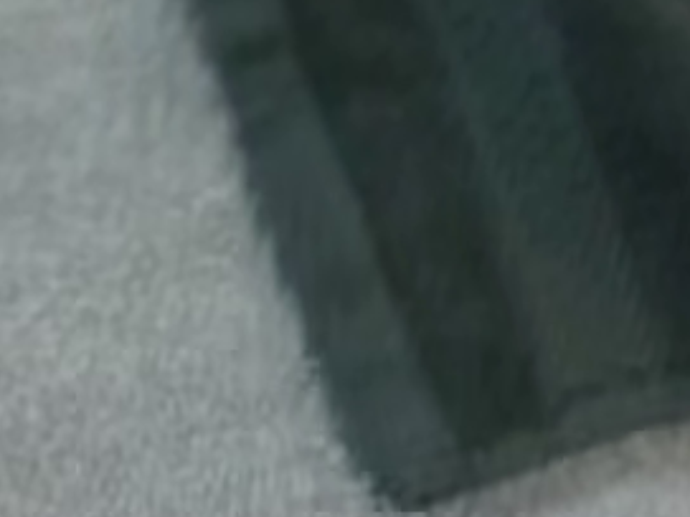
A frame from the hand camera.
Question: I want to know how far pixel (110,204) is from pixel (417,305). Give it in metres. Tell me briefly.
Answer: The distance of pixel (110,204) from pixel (417,305) is about 0.061 metres.

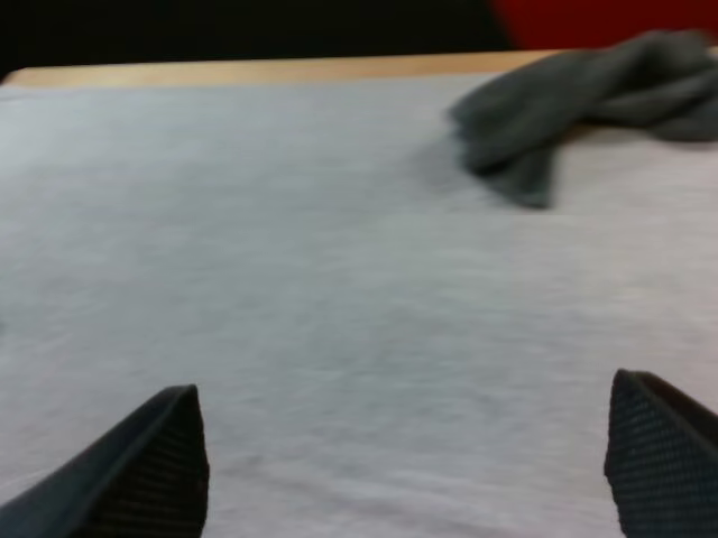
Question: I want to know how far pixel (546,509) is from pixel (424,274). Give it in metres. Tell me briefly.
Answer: The distance of pixel (546,509) from pixel (424,274) is about 0.204 metres.

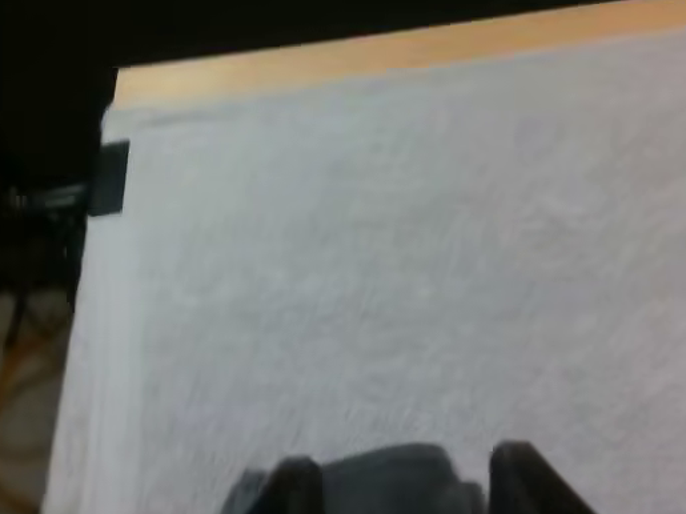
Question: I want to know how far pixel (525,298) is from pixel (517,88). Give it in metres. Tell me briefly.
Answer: The distance of pixel (525,298) from pixel (517,88) is about 0.190 metres.

